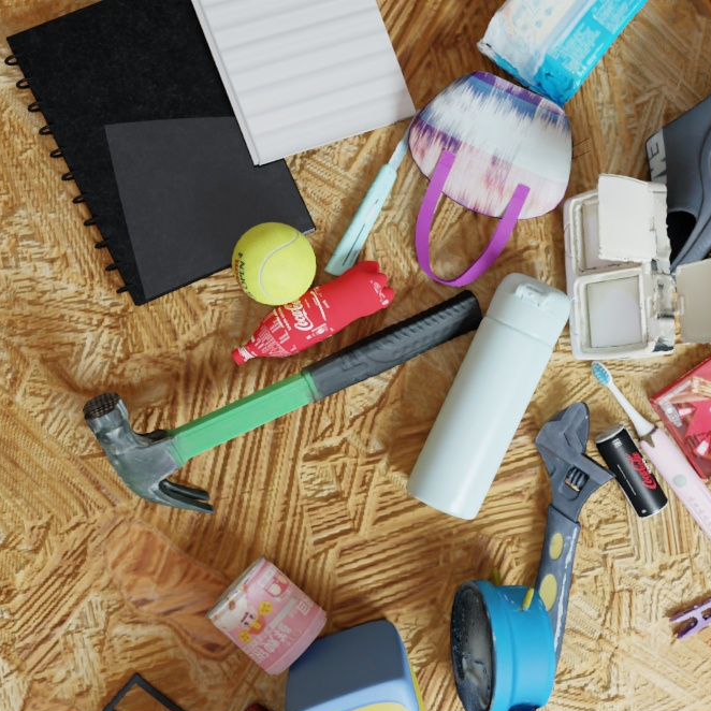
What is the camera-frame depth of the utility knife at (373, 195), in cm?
83.2
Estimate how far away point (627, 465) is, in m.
0.851
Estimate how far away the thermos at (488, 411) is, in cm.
82.5
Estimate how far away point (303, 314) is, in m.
0.795
